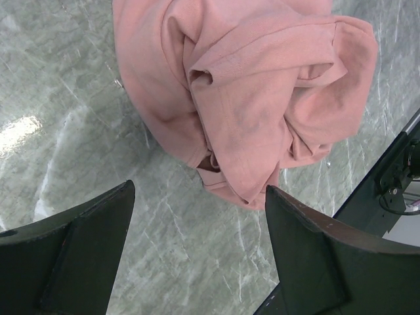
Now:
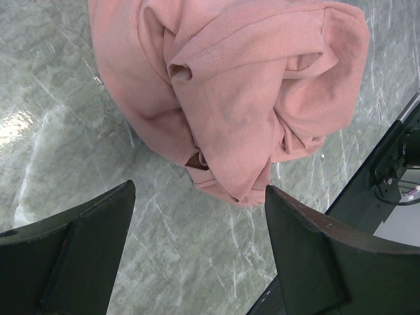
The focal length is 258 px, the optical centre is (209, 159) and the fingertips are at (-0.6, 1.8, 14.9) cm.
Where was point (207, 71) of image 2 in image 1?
[227, 77]
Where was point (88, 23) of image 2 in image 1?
[112, 30]
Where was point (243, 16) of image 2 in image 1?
[260, 27]
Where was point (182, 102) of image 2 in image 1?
[198, 106]
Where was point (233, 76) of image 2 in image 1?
[248, 83]
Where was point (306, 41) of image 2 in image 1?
[318, 52]
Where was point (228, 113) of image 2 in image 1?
[241, 118]
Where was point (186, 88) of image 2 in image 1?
[204, 92]
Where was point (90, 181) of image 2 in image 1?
[107, 179]
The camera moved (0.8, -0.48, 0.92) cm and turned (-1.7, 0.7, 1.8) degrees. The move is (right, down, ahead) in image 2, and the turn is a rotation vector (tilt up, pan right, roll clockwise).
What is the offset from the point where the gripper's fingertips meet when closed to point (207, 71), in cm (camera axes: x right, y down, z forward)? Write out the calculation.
Same point in image 1: (227, 77)
Lens distortion: small
With the camera's turn undone = (227, 77) rotated by (1.7, -0.7, -1.8) degrees = (221, 68)
Shift in x = 221 − 207 = 14 px
Pixels from centre = 221 − 209 = 12 px
Depth = (focal length × move right − pixels from centre × move ahead) / shift = (258 × 0.8 − 12 × 0.92) / 14 = (206.4 − 11.04) / 14 = 195.36 / 14 = 14.0 cm
Right of the camera = (x − centre x) × depth / focal length = (207 − 209) × 14.0 / 258 = -0.1 cm
Down from the camera = (y − centre y) × depth / focal length = (71 − 159) × 14.0 / 258 = -4.8 cm
From the fingertips = (right, down, depth) − fingertips = (-0.1, -4.8, 14.0) − (-0.6, 1.8, 14.9) = (0.5, -6.6, -0.9) cm
Would closing now pinch that exact spot? no
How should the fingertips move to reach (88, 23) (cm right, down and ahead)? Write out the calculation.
Same point in image 1: (112, 30)
Lens distortion: small
With the camera's turn undone = (112, 30) rotated by (1.7, -0.7, -1.8) degrees = (103, 23)
Shift in x = 103 − 88 = 15 px
Pixels from centre = 103 − 209 = -106 px
Depth = (focal length × move right − pixels from centre × move ahead) / shift = (258 × 0.8 − (-106) × 0.92) / 15 = (206.4 − (-97.52)) / 15 = 303.92 / 15 = 20.3 cm
Right of the camera ≈ -9.7 cm
Down from the camera ≈ -10.8 cm
From the fingertips = (right, down, depth) − fingertips = (-9.7, -10.8, 20.3) − (-0.6, 1.8, 14.9) = (-9.1, -12.6, 5.4) cm
Would closing now pinch that exact spot? no
